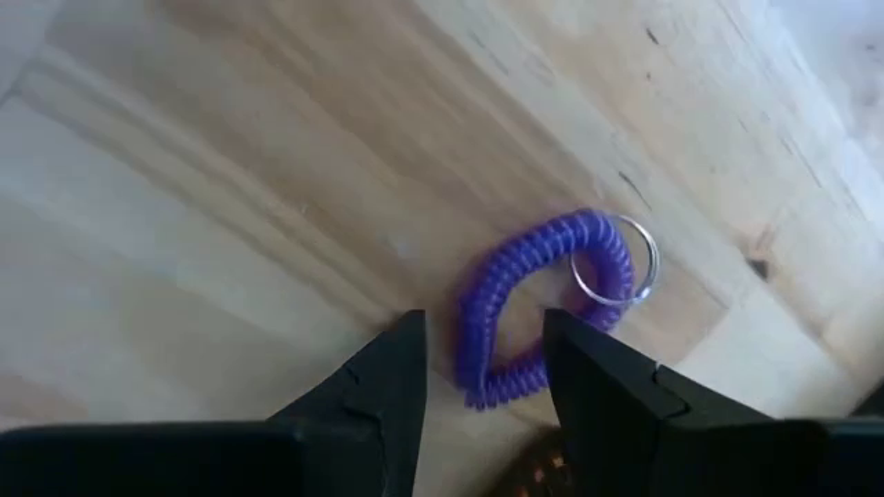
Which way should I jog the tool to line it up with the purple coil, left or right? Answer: right
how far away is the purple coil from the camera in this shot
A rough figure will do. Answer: about 4 inches
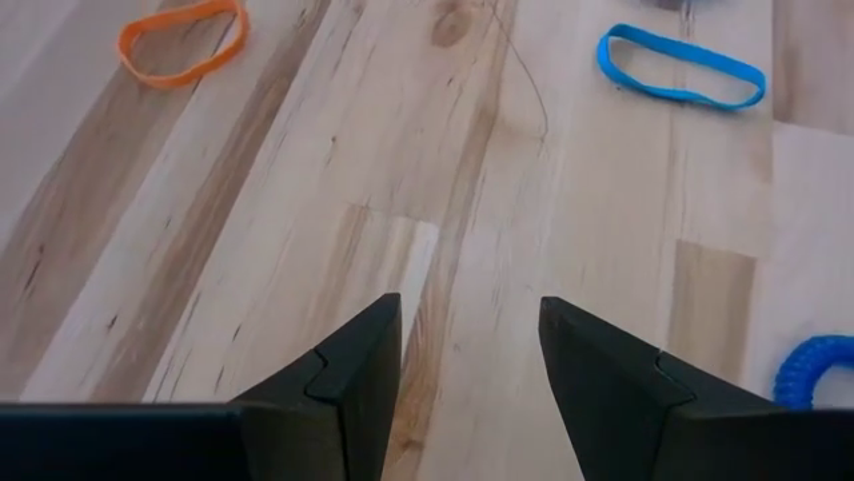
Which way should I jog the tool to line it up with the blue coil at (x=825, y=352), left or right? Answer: right
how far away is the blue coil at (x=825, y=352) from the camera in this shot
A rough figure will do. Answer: about 6 inches
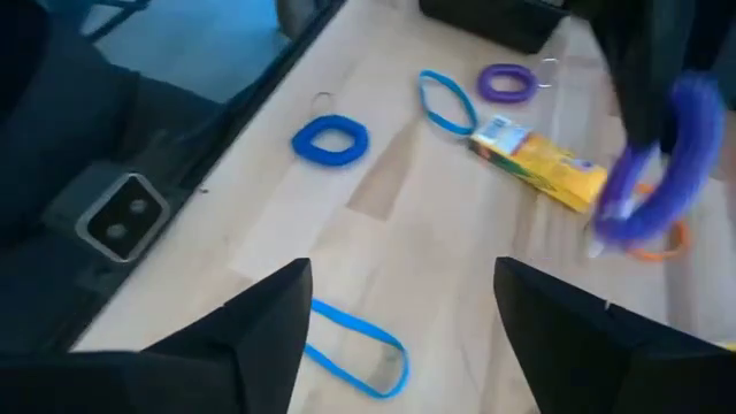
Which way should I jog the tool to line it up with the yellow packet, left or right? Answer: right
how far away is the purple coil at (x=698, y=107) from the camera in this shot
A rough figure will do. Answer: about 5 inches
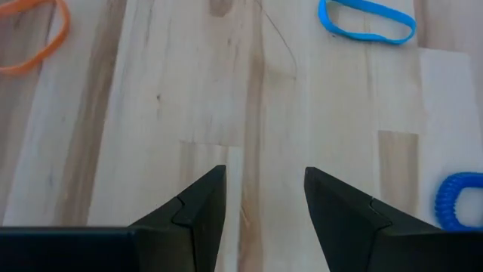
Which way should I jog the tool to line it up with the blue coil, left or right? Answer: right
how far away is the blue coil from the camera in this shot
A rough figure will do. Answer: about 6 inches
